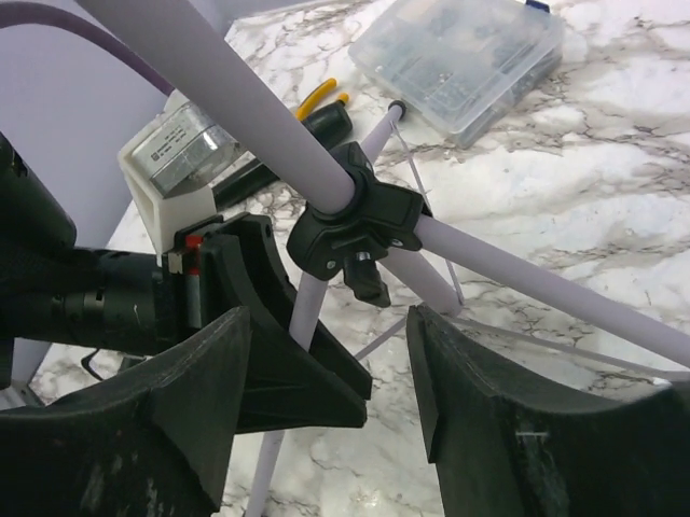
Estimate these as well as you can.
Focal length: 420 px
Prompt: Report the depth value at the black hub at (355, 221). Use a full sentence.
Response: Looking through the camera, the black hub at (355, 221) is about 16.6 centimeters away.

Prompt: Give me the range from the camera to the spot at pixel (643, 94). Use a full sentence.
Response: The spot at pixel (643, 94) appears at a camera distance of 35.1 centimeters.

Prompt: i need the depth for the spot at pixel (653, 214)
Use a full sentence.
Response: The spot at pixel (653, 214) appears at a camera distance of 31.2 centimeters.

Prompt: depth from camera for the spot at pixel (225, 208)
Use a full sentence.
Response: Measured from the camera, the spot at pixel (225, 208) is 55.9 centimeters away.

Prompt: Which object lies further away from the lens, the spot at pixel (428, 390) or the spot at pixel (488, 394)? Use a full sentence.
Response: Of the two, the spot at pixel (428, 390) and the spot at pixel (488, 394), the farther is the spot at pixel (428, 390).

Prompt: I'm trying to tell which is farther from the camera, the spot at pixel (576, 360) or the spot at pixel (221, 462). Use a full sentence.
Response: Checking the spot at pixel (576, 360) against the spot at pixel (221, 462), the farther from the camera turns out to be the spot at pixel (576, 360).

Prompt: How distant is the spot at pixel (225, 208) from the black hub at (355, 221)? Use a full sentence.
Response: The distance separating the black hub at (355, 221) and the spot at pixel (225, 208) is roughly 43.0 centimeters.

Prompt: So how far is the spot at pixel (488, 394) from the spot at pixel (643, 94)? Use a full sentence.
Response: A straight line from the spot at pixel (488, 394) to the spot at pixel (643, 94) would be 39.3 centimeters long.

